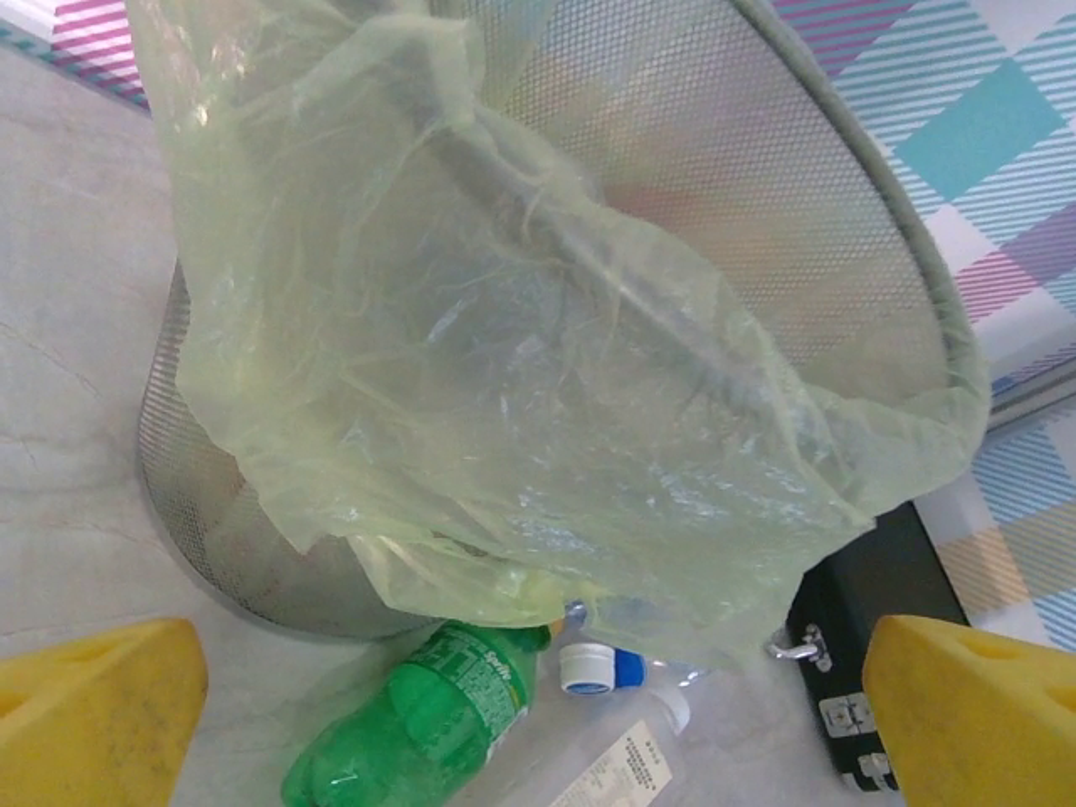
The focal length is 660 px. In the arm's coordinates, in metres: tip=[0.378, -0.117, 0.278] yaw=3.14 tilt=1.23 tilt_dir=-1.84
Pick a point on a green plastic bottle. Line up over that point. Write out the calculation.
Green plastic bottle: at (427, 732)
Going straight down, the gripper lands: below the picture
Gap right in the picture ≈ 0.090 m
Gap up in the picture ≈ 0.038 m
Picture right, in the arm's axes = (cos(yaw), sin(yaw)) = (cos(3.14), sin(3.14)) = (-1.000, 0.002)
Picture up, in the arm's axes = (-sin(yaw), cos(yaw)) = (-0.002, -1.000)
Move = gap right × picture right + gap up × picture up = 0.090 × (-1.000, 0.002) + 0.038 × (-0.002, -1.000) = (-0.090, -0.038) m
Goal = tip + move = (0.378, -0.117) + (-0.090, -0.038) = (0.288, -0.155) m
Length of the move = √((-0.090)² + (-0.038)²) = 0.098 m
Lined up already (within 0.02 m)? 0.098 ≥ 0.02, so no
